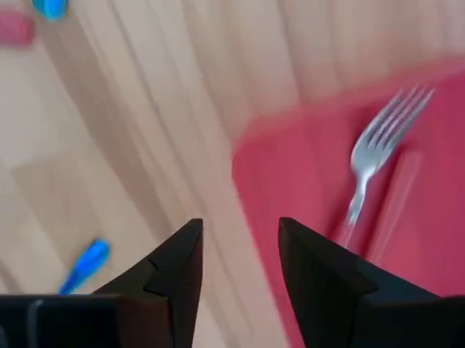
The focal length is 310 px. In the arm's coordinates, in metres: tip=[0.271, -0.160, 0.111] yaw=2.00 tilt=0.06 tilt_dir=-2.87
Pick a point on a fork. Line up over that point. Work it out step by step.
Fork: at (374, 154)
Where the gripper would land: (229, 154)
Error right in the picture: about 0.100 m
Error up in the picture: about 0.002 m
Picture right, in the arm's axes = (cos(yaw), sin(yaw)) = (cos(2.00), sin(2.00)) = (-0.416, 0.909)
Picture up, in the arm's axes = (-sin(yaw), cos(yaw)) = (-0.909, -0.416)
Move = error right * picture right + error up * picture up = 0.100 * (-0.416, 0.909) + 0.002 * (-0.909, -0.416) = (-0.043, 0.090) m
Target = tip + move = (0.271, -0.160) + (-0.043, 0.090) = (0.228, -0.070) m
Length of the move = sqrt((-0.043)^2 + 0.090^2) = 0.100 m
Lined up before the move (within 0.02 m)? 0.100 >= 0.02, so no
